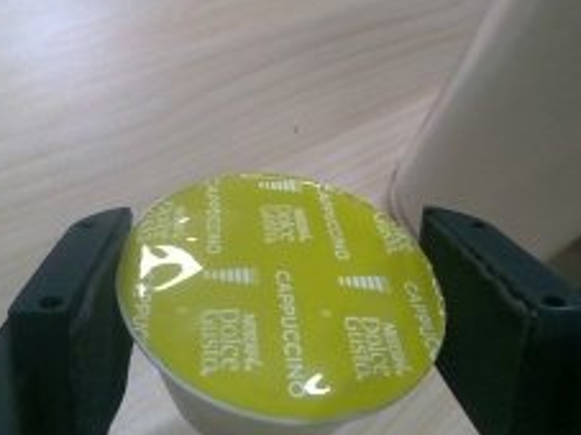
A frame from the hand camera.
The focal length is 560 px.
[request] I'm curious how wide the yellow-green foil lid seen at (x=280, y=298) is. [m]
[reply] 0.047 meters wide.
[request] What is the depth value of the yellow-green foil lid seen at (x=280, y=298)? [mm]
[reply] I'd estimate 79 millimeters.
